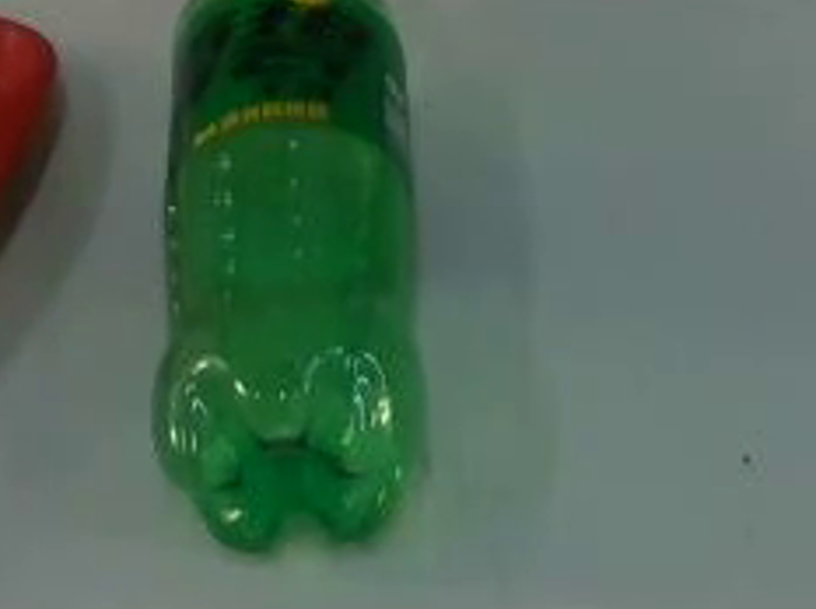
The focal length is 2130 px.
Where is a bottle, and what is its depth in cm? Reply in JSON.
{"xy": [288, 400], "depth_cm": 47.8}
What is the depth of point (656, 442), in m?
0.54
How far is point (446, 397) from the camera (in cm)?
54.9
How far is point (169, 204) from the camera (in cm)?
53.8
